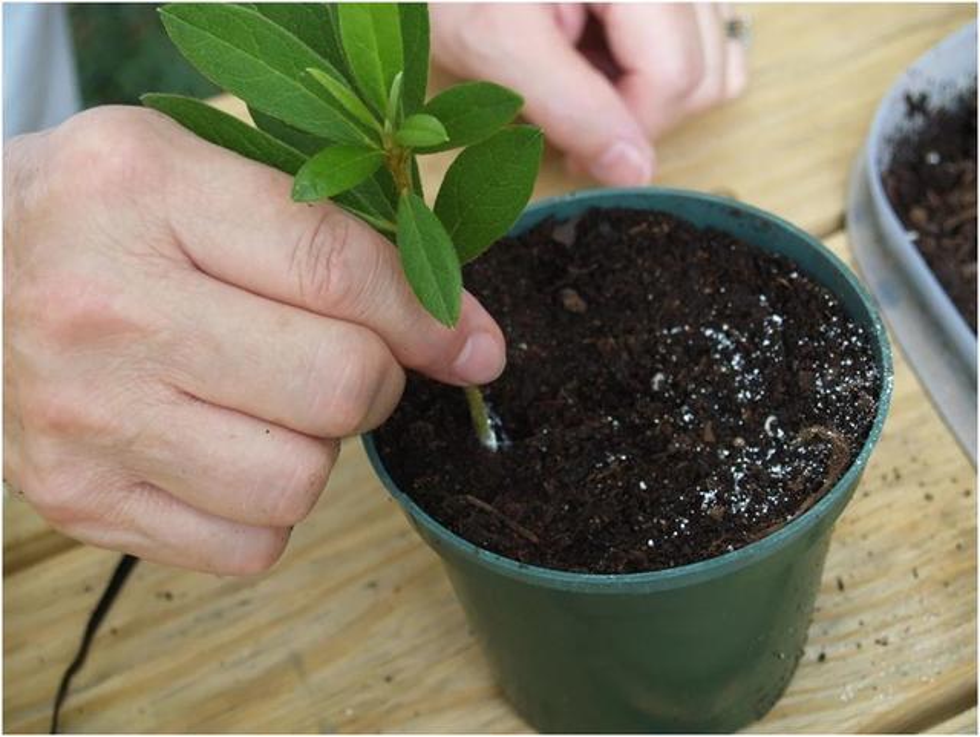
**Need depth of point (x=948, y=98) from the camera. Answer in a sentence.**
Its depth is about 57.2 centimetres.

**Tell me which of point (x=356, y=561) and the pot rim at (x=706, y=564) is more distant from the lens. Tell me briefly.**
Farther: point (x=356, y=561)

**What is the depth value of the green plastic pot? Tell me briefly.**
Roughly 39.4 centimetres.

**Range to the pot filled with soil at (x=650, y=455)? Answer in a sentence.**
I'd estimate 40.7 centimetres.

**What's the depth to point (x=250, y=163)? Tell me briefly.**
Roughly 38.2 centimetres.

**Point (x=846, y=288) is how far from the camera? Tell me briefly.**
Roughly 41.8 centimetres.

